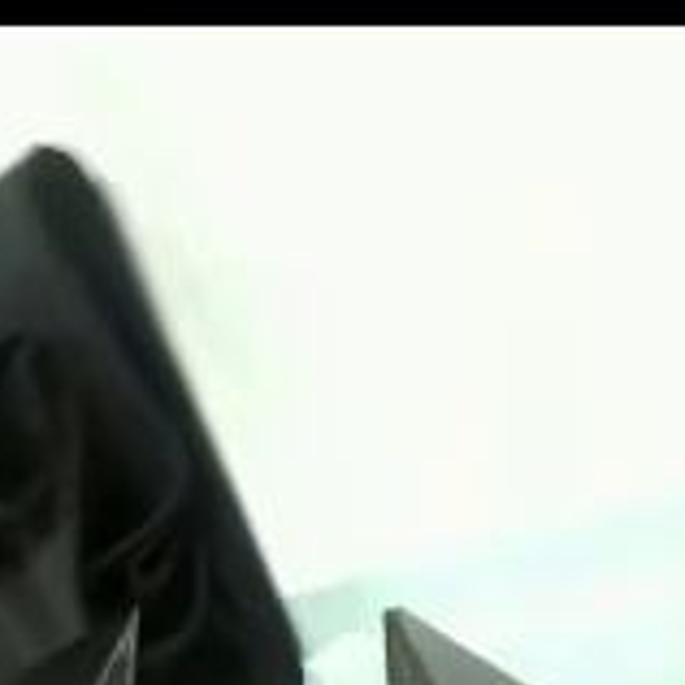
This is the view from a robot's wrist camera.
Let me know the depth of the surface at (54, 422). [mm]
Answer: about 265 mm
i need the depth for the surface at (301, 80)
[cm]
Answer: about 21.7 cm
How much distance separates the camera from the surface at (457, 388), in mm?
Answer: about 218 mm
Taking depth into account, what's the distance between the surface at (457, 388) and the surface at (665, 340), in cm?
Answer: about 4.5 cm
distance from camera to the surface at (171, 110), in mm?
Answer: about 239 mm
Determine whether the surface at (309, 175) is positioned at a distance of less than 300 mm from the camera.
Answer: yes
